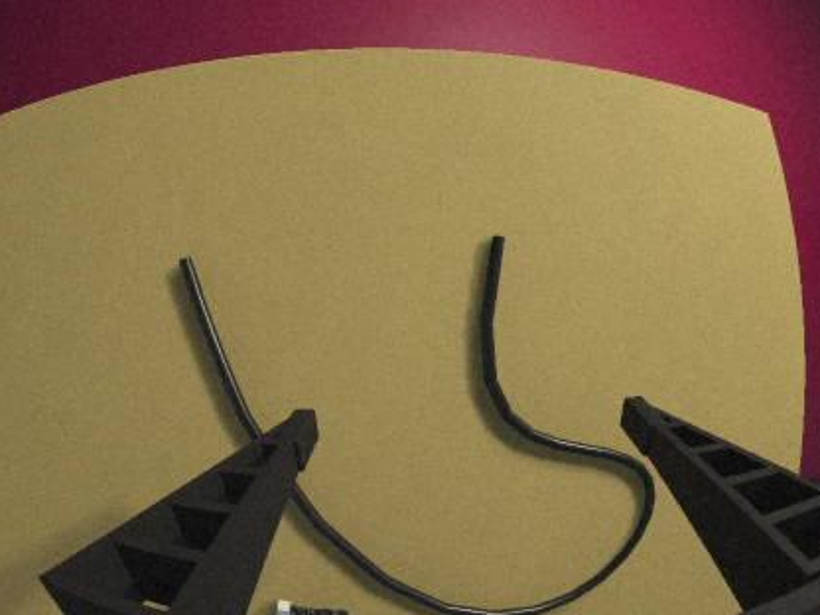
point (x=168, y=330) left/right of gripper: left
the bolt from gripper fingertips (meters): 0.136
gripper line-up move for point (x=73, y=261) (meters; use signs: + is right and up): [-0.176, 0.047]
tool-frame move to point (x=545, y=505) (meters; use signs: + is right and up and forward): [0.044, -0.082, 0.057]
